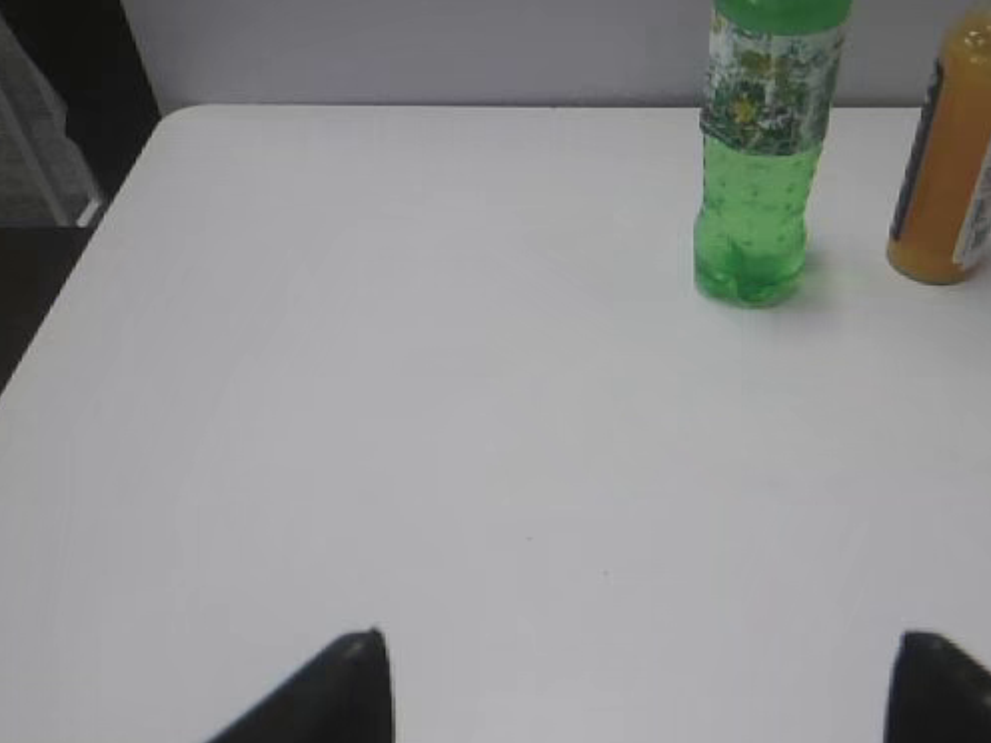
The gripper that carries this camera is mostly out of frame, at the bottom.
The alignment correction needed for the bottle at pixel <776, 42> in the gripper's frame is 6.5 cm right and 8.6 cm up.
For the fingertips to be even with the bottle at pixel <776, 42>, the arm must advance 36.4 cm.
